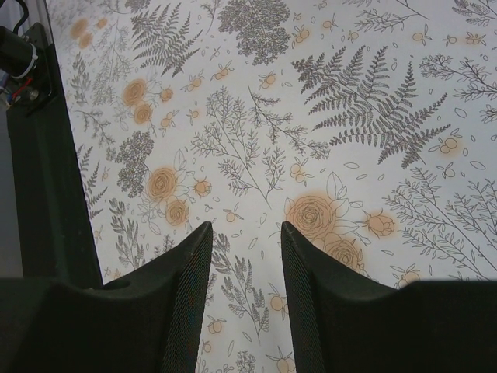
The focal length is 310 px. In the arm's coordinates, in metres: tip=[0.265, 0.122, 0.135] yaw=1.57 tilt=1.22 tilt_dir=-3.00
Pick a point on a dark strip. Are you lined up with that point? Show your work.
Dark strip: pixel (46, 171)
Where the gripper would land, going straight down: (303, 255)
Error right in the picture ~ -0.362 m
Error up in the picture ~ 0.132 m
Picture right, in the arm's axes = (cos(yaw), sin(yaw)) = (cos(1.57), sin(1.57)) = (0.001, 1.000)
Picture up, in the arm's axes = (-sin(yaw), cos(yaw)) = (-1.000, 0.001)
Move = error right * picture right + error up * picture up = -0.362 * (0.001, 1.000) + 0.132 * (-1.000, 0.001) = (-0.132, -0.362) m
Goal = tip + move = (0.265, 0.122) + (-0.132, -0.362) = (0.133, -0.240) m
Length of the move = sqrt((-0.132)**2 + (-0.362)**2) = 0.385 m
Lined up (within 0.02 m)? 0.385 >= 0.02, so no
